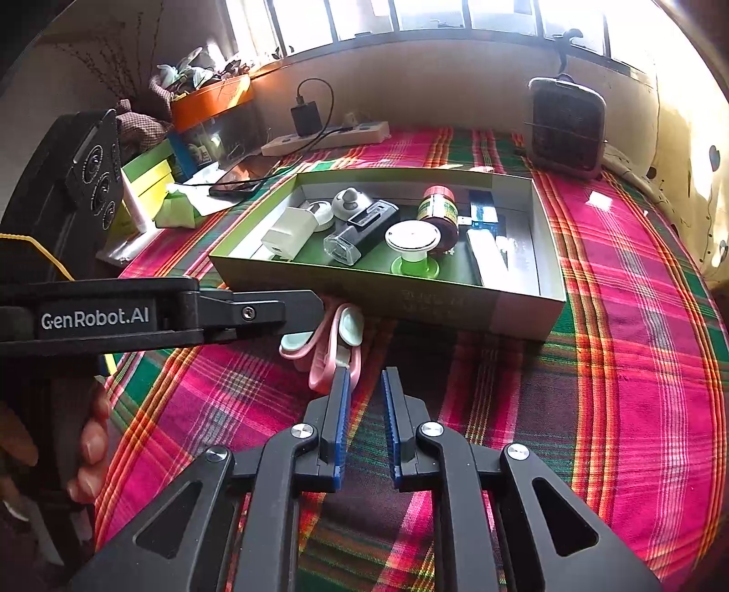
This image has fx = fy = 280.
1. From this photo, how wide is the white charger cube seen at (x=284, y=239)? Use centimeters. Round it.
Around 5 cm, I'd say.
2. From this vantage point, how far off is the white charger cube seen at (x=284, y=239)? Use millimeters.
Depth: 214 mm.
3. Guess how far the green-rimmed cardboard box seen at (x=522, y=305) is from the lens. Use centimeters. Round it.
The depth is 13 cm.
